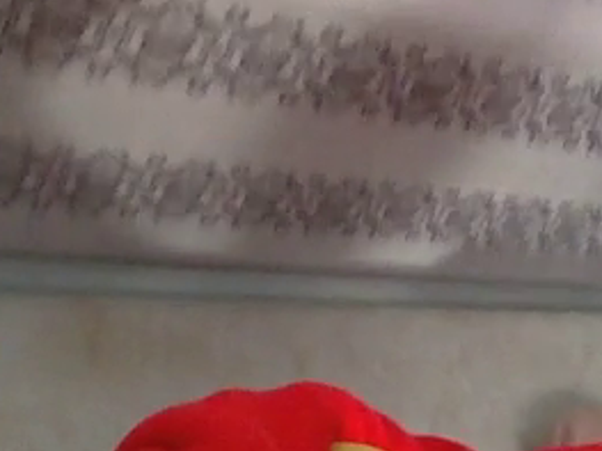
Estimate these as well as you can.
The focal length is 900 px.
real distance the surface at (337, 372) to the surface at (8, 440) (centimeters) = 24
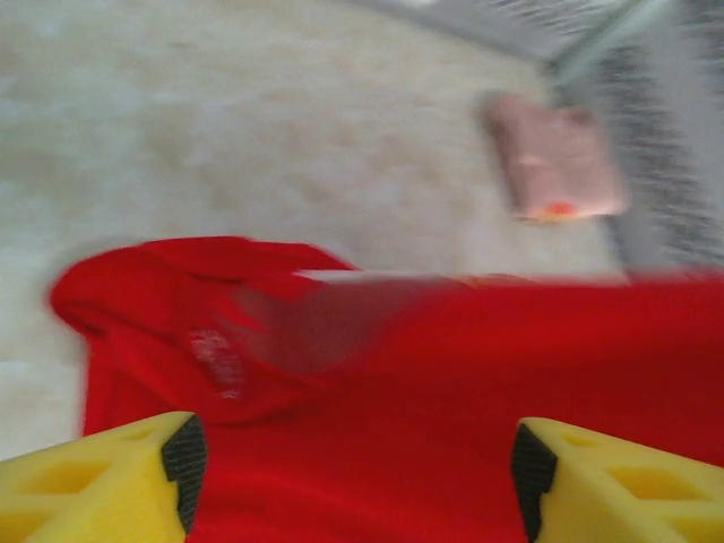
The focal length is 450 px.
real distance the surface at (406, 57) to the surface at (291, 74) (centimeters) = 18
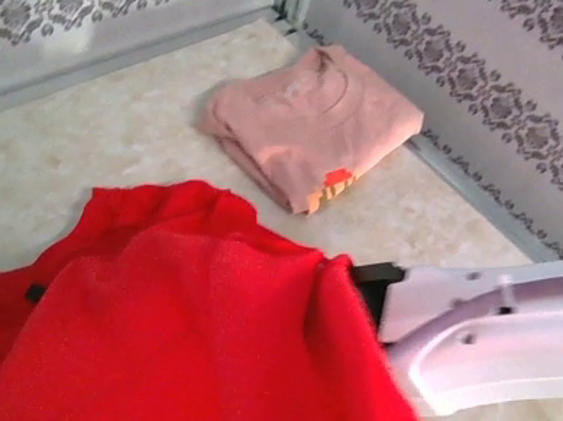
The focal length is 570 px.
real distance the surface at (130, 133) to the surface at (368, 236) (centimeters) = 28
